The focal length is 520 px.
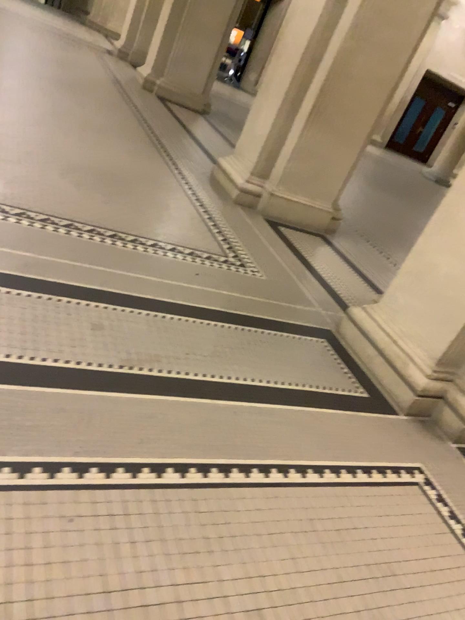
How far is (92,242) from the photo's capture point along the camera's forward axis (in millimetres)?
2822

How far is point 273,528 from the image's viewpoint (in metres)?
1.62

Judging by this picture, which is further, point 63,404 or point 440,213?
point 440,213

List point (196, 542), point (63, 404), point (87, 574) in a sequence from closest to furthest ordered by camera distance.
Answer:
1. point (87, 574)
2. point (196, 542)
3. point (63, 404)

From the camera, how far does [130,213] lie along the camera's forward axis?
3428mm

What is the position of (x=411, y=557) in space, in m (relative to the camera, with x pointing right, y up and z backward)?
(0.61, -0.86, -1.76)

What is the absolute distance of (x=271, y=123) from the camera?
447 centimetres

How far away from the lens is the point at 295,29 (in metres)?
4.23

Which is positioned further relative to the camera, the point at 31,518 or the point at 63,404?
the point at 63,404

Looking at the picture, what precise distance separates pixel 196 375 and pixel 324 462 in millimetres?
622

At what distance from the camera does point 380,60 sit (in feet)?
14.0

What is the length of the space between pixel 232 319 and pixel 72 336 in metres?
0.93

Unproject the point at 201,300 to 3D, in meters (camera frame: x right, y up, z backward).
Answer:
(-0.17, 0.02, -2.77)

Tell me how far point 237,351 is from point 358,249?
9.48 feet

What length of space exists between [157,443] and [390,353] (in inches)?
58.7

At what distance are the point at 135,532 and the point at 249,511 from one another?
40 centimetres

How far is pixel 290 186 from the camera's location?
182 inches

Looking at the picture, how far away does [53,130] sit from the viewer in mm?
4262

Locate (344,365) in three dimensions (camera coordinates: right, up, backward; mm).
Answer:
(605, -337, -2785)

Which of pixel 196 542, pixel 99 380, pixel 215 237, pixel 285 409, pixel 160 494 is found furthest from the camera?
pixel 215 237

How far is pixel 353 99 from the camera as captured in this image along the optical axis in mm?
4348

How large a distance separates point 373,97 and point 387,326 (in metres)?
2.56

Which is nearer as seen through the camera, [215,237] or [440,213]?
[440,213]
